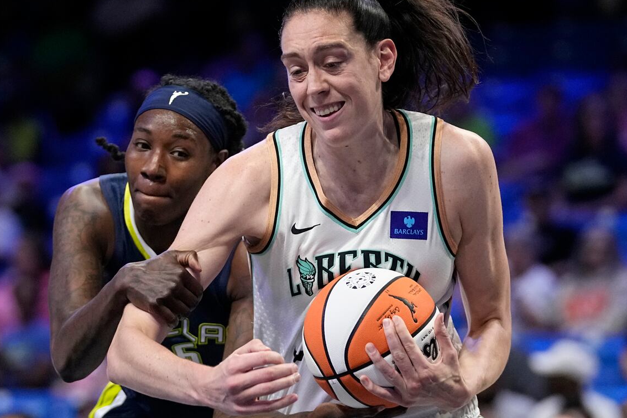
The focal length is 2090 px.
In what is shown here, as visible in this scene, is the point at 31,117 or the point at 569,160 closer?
the point at 569,160

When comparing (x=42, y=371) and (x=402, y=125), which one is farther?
(x=42, y=371)

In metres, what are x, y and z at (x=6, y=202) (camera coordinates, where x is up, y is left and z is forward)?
(0.06, 2.60, 17.70)

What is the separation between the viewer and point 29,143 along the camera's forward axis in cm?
1997

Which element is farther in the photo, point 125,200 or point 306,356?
point 125,200

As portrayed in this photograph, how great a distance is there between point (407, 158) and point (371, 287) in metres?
0.55

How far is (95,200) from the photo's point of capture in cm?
594

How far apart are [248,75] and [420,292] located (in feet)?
49.4

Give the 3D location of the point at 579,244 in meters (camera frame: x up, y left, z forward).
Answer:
(-0.24, -1.81, 14.23)

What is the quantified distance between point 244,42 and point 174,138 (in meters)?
14.5

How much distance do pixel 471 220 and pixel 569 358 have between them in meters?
5.99

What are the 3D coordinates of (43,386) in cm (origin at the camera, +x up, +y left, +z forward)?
(-121, 185, 1437)

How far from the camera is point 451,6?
554cm

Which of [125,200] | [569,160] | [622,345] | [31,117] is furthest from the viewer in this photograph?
[31,117]

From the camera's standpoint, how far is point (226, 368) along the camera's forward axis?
423cm

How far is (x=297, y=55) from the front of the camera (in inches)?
189

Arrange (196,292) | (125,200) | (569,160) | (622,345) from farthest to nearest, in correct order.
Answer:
(569,160) > (622,345) > (125,200) > (196,292)

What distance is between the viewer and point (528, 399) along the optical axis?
423 inches

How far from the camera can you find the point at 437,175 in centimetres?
499

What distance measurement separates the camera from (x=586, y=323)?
13.5m

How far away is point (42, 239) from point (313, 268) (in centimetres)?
1188

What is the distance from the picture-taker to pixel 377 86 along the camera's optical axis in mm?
4997

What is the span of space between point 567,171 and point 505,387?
530 centimetres
